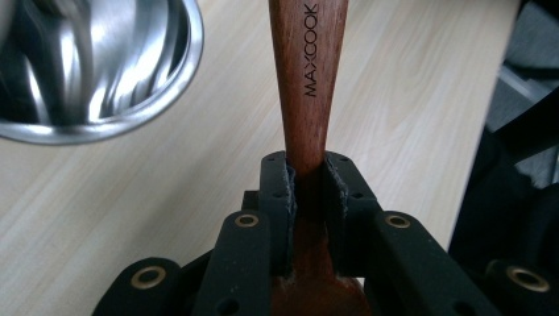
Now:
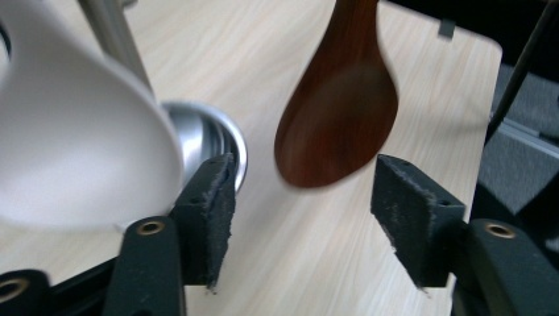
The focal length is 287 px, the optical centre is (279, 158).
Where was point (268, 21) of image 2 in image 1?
out of view
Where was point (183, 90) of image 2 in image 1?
out of view
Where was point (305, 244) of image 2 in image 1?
hidden
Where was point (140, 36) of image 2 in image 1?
out of view
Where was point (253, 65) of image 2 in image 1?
out of view
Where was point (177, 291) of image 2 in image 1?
on the gripper
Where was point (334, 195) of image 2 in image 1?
hidden
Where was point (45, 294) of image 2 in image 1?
on the gripper
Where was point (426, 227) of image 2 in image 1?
on the gripper
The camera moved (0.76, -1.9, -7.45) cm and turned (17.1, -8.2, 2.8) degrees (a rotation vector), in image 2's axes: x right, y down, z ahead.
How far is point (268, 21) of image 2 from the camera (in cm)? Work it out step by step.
Match in image 1: out of view, so can't triangulate
Depth ≈ 41.5 cm
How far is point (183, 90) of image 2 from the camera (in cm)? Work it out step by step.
Match in image 1: out of view, so can't triangulate
Depth ≈ 32.8 cm
